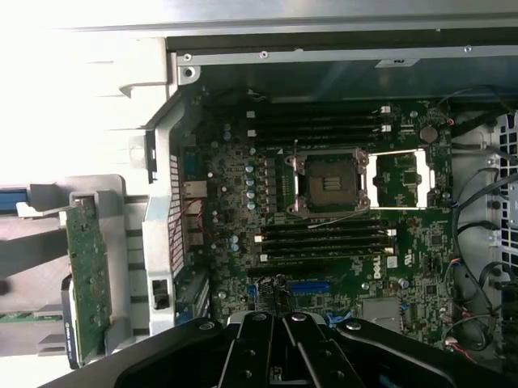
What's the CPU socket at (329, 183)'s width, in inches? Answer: 3.2 in.
